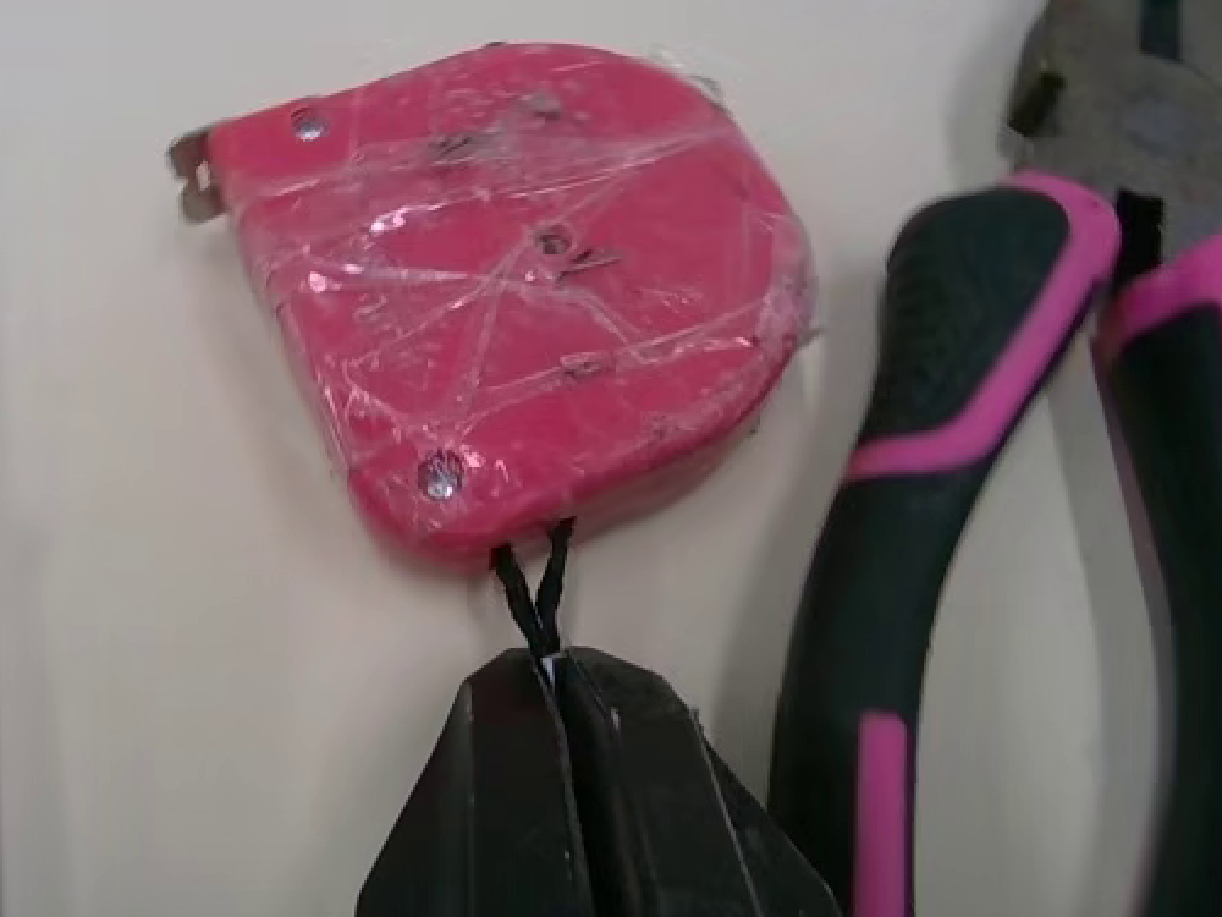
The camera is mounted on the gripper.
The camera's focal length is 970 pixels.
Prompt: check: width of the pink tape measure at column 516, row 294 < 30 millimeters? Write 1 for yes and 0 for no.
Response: 0

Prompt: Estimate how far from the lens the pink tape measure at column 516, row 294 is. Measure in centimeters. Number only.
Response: 10.3

